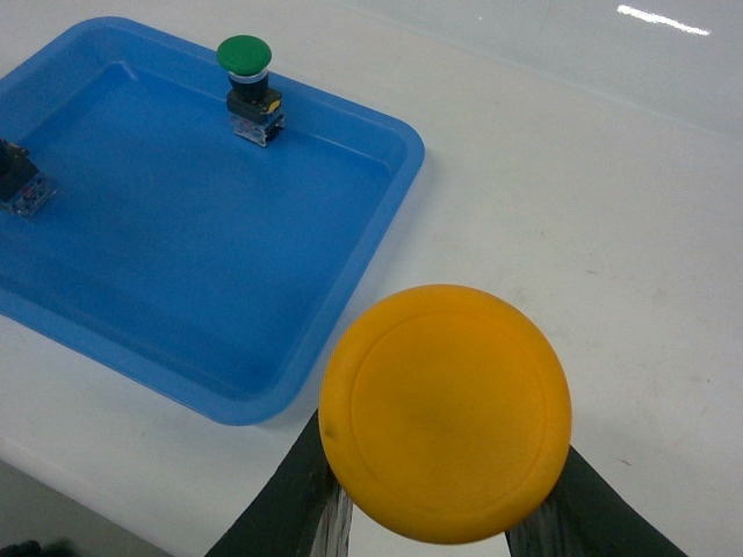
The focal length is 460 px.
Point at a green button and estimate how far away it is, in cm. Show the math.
Position in the image: (244, 55)
Edge pixels: (217, 55), (271, 55)
Apparent span = 271 - 217 = 54 px
Physical span ~ 3.7 cm
Depth = focal length * physical span / apparent span = 460 * 3.7 / 54 = 31.5 cm
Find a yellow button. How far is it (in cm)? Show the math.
Position in the image: (445, 397)
Edge pixels: (319, 414), (570, 414)
Apparent span = 570 - 319 = 251 px
Physical span ~ 3.8 cm
Depth = focal length * physical span / apparent span = 460 * 3.8 / 251 = 7.0 cm
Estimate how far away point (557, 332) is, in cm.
33.3
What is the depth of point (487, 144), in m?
0.413
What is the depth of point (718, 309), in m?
0.352
